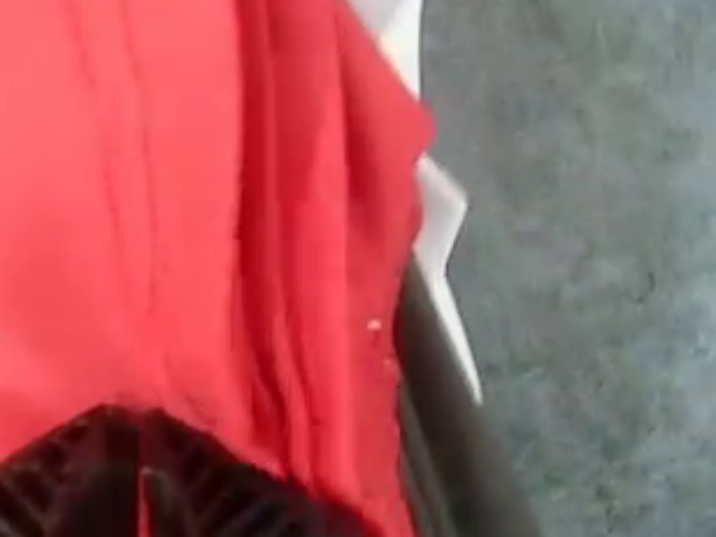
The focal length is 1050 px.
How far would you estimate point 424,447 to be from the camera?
166mm

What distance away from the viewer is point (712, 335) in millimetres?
180

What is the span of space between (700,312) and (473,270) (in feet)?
0.120

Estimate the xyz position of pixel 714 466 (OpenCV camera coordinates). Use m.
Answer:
(0.057, 0.032, 0.182)

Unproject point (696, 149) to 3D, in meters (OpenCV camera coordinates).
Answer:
(0.053, -0.019, 0.178)

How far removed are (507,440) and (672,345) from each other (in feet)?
0.099

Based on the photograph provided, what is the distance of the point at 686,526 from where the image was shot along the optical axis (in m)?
0.182

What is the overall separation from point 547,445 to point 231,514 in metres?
0.082

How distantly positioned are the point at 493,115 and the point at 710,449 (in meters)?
0.065

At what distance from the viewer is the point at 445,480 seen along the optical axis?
0.546ft

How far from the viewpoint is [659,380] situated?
180mm

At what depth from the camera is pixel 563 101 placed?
0.175 meters

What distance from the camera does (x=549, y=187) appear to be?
17.6cm

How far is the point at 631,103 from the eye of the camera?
176 millimetres

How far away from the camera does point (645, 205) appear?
17.8 cm

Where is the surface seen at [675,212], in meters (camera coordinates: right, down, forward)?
(0.050, -0.009, 0.178)
